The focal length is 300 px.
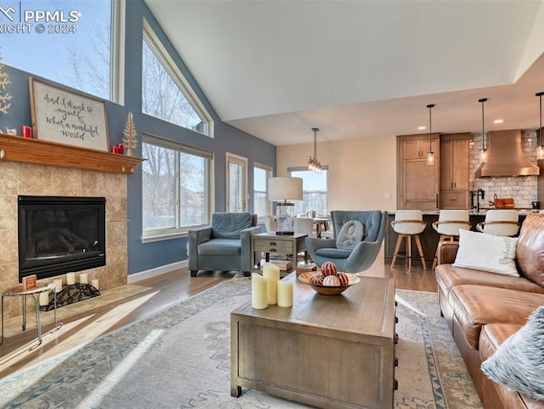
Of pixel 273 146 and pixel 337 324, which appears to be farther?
pixel 273 146

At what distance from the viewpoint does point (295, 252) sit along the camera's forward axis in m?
3.79

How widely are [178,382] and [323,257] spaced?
2216 millimetres

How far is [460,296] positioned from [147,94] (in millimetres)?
4437

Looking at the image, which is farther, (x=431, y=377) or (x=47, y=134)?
(x=47, y=134)

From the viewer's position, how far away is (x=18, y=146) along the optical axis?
2.62m

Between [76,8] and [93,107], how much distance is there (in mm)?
1197

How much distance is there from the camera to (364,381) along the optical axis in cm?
133

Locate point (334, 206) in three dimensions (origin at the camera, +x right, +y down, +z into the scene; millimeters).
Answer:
(1564, 49, 7623)

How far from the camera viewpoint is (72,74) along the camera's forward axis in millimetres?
3344

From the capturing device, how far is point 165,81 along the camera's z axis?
469 centimetres

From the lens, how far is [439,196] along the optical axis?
22.3ft

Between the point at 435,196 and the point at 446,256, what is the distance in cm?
438

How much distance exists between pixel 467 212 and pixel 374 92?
7.14 ft

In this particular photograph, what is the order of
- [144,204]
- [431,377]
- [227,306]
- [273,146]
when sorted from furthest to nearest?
[273,146] > [144,204] > [227,306] > [431,377]

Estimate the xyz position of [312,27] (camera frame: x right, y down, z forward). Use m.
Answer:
(0.52, -2.28, 3.89)

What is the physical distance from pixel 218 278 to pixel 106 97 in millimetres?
2727

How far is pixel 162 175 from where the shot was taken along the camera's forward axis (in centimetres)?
452

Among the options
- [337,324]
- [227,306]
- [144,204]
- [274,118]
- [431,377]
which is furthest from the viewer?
[274,118]

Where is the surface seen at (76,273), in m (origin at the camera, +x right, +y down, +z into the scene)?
(-2.14, 0.75, 3.24)

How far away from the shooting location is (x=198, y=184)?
17.6 ft

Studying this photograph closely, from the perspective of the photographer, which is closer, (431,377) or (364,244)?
(431,377)

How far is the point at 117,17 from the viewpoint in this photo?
382cm
